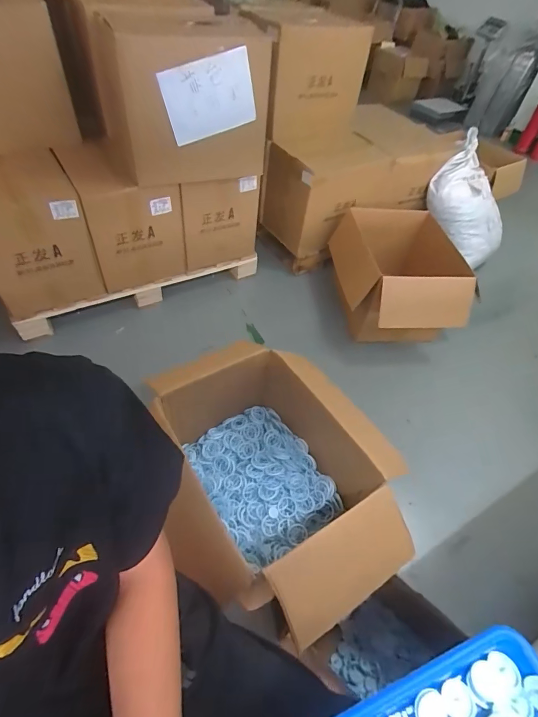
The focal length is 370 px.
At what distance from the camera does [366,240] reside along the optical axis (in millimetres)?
1881

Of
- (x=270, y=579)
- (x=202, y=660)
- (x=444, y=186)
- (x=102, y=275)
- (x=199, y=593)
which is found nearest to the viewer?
(x=202, y=660)

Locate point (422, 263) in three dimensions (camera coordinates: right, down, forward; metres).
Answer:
(0.739, -0.458, 1.803)

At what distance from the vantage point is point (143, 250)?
5.217 feet

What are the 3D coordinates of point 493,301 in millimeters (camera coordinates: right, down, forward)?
(1140, -291, 1896)

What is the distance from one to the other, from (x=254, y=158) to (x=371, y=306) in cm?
74.6

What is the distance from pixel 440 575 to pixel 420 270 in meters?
1.303

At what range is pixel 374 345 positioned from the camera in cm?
178.2

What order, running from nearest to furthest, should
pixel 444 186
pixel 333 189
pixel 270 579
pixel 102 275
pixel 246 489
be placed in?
1. pixel 270 579
2. pixel 246 489
3. pixel 102 275
4. pixel 333 189
5. pixel 444 186

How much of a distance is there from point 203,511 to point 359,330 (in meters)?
1.131

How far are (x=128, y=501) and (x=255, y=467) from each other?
0.898 meters

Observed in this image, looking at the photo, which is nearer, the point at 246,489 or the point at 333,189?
the point at 246,489

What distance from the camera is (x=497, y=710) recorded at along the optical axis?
356 mm

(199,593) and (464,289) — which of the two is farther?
(464,289)

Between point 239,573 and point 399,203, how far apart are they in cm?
207.9

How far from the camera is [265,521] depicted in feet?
3.502

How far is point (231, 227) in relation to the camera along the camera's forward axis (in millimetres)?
1731

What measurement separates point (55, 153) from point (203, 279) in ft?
2.559

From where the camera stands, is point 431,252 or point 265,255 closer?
point 431,252

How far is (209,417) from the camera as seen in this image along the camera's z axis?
1.225 m

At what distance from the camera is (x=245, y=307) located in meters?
1.852

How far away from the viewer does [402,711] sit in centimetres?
35.6

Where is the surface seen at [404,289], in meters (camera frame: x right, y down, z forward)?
(0.528, -0.267, 1.454)
